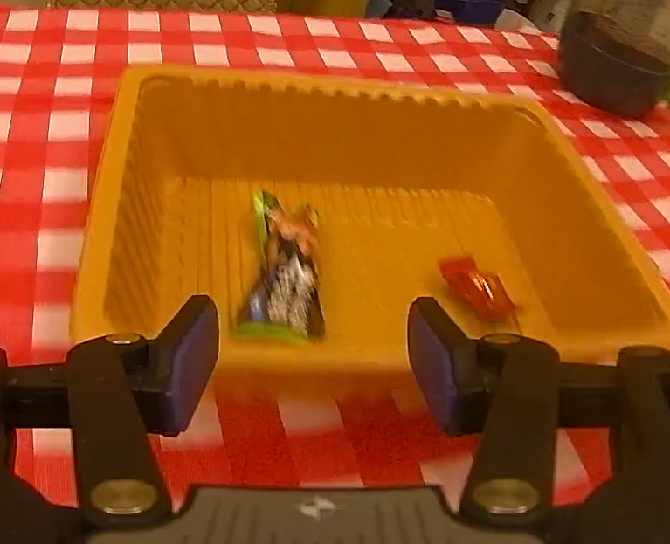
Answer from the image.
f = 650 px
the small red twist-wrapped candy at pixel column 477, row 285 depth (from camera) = 35.1 cm
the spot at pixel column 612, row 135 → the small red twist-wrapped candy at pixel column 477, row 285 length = 28.4 cm
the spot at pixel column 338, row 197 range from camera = 41.0 cm
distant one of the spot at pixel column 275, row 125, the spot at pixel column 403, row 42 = the spot at pixel column 403, row 42
